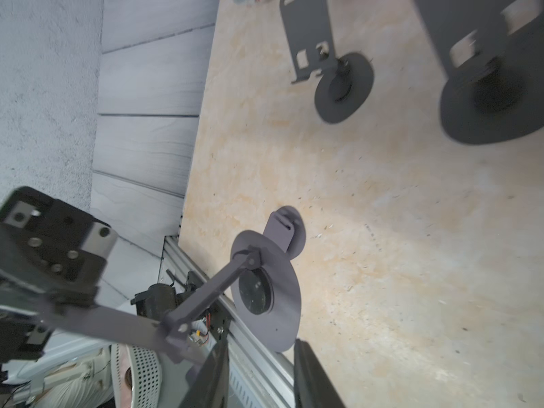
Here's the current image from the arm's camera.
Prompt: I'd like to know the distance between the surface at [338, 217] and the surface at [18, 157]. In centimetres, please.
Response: 64.4

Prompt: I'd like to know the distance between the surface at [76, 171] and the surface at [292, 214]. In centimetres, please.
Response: 53.1

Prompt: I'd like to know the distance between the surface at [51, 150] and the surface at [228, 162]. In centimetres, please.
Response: 39.3

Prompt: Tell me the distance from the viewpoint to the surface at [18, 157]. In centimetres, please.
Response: 45.9

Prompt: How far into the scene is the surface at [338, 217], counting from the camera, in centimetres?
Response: 30.9

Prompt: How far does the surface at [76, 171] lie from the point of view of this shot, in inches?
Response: 20.8

